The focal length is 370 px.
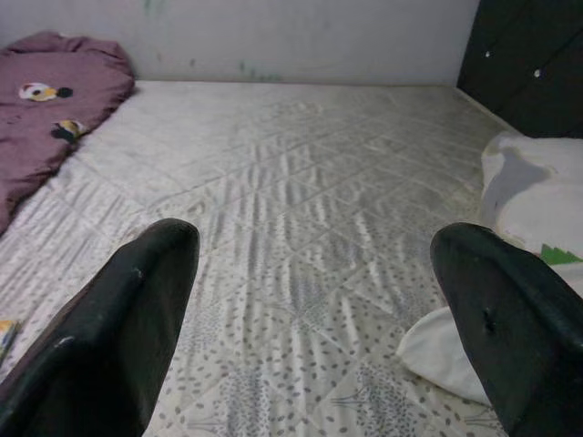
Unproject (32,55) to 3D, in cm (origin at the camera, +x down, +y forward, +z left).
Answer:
(-54.4, 122.0, 86.0)

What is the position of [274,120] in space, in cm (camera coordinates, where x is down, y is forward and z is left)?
(-29.2, 109.1, 5.7)

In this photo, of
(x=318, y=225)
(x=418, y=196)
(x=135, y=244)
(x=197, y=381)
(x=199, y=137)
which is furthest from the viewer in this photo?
(x=199, y=137)

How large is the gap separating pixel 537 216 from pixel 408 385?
11.18 inches

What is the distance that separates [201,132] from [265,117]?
0.675 ft

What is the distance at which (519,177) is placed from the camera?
61.1 centimetres

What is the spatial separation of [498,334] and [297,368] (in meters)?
0.410

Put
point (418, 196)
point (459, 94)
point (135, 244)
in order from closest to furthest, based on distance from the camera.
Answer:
point (135, 244) → point (418, 196) → point (459, 94)

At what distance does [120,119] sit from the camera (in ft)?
3.492

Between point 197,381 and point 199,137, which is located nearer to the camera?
point 197,381

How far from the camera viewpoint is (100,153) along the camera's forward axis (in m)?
0.895

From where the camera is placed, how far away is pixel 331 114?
1159 mm

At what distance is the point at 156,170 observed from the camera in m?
0.832

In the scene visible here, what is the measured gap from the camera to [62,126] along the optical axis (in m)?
0.907

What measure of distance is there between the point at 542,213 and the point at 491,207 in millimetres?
121

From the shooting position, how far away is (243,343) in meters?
0.475

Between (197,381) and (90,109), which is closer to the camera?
(197,381)

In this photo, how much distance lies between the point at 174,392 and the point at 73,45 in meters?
1.304

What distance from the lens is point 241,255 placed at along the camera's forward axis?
0.611 metres

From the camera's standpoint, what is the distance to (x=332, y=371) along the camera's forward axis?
17.64 inches

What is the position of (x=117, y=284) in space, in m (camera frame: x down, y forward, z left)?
(0.011, 0.066, 0.031)

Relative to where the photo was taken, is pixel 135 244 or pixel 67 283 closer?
pixel 135 244

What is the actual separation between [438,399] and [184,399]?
28.9cm
